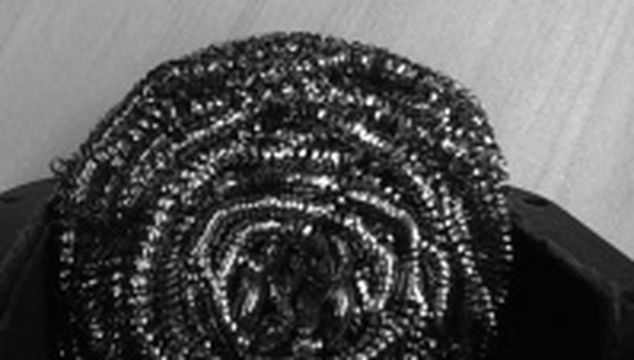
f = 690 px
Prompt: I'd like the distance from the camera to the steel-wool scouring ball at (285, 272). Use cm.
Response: 8.2 cm.

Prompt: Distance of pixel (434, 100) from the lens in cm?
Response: 8.6 cm.

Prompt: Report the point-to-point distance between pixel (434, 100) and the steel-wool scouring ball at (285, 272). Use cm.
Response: 2.7 cm.

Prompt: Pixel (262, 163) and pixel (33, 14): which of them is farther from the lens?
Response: Pixel (33, 14).

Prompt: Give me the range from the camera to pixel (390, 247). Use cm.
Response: 8.4 cm.

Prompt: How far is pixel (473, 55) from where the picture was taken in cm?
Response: 14.1 cm.

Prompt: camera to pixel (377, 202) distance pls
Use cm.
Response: 8.3 cm.

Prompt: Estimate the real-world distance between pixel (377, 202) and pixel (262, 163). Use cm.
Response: 1.4 cm.

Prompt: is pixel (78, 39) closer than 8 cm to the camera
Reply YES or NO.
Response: NO.

